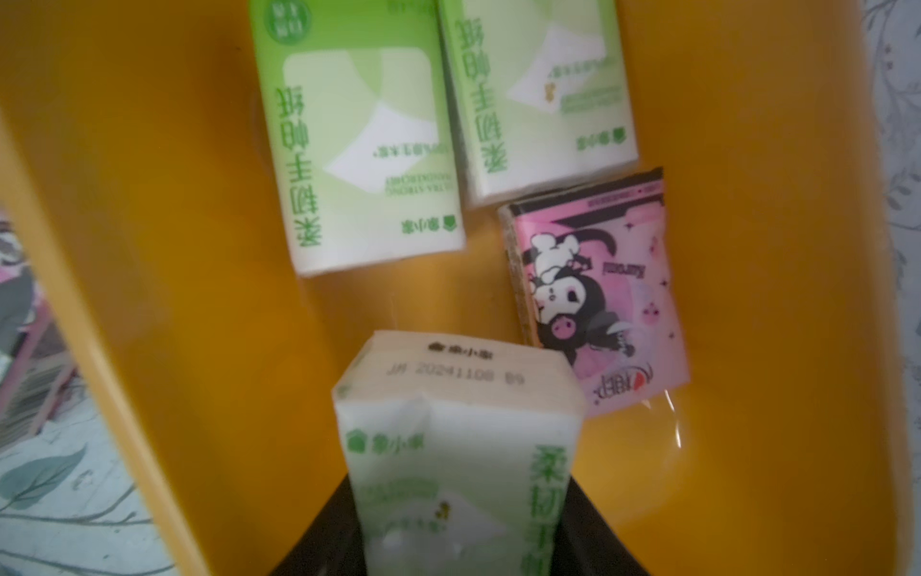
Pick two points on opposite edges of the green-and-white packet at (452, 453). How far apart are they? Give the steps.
Actual size ≈ 4.4 cm
Opposite edges: (343, 453), (574, 453)
Apparent size = 574 - 343 = 231 px
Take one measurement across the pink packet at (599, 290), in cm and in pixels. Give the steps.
Actual size ≈ 7.2 cm
Opposite edges: (579, 187), (623, 408)
Apparent size = √((623 - 579)² + (408 - 187)²) = 225 px
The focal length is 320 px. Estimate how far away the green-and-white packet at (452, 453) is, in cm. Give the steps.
Depth = focal length × actual size / apparent size = 320 × 4.4 / 231 = 6.1 cm
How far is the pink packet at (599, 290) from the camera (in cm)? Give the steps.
Depth = focal length × actual size / apparent size = 320 × 7.2 / 225 = 10.2 cm
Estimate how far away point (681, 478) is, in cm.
14.3
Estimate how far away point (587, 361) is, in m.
0.108
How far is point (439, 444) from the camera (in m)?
0.060
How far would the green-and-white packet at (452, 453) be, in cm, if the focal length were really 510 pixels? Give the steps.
Depth = focal length × actual size / apparent size = 510 × 4.4 / 231 = 9.7 cm
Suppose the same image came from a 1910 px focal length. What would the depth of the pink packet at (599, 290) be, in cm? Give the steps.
Depth = focal length × actual size / apparent size = 1910 × 7.2 / 225 = 61.1 cm
